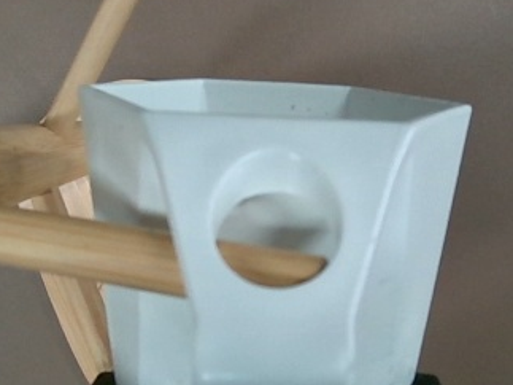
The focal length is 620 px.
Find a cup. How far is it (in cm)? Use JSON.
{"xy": [270, 358], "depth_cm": 11.0}
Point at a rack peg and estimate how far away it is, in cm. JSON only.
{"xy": [32, 242], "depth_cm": 10.3}
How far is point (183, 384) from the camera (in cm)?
11.8
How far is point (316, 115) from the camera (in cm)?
17.4
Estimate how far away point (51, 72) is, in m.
0.35
